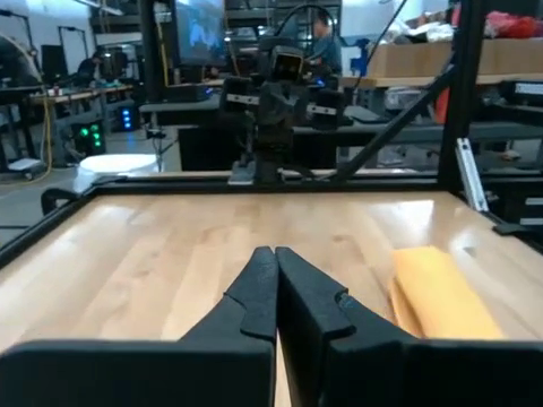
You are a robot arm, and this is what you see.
How far away from the viewer does the surface at (x=364, y=319) sit, in cm? Format: JSON
Answer: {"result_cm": 6.5}
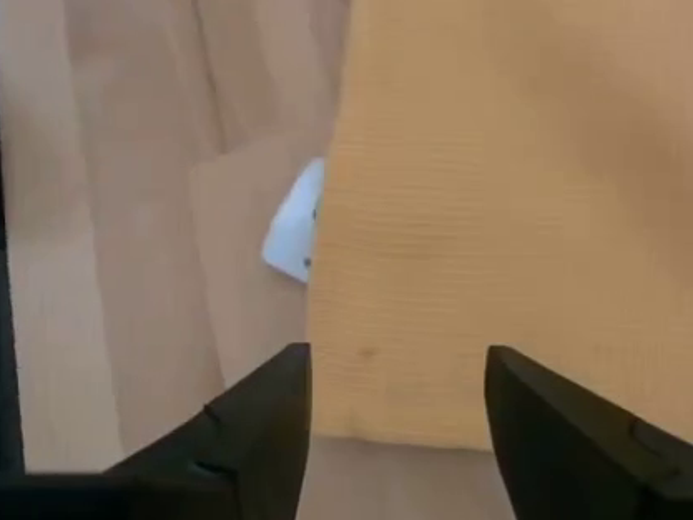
How far away from the viewer does the white tag seen at (x=296, y=241) sit, in cm? Format: JSON
Answer: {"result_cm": 20.4}
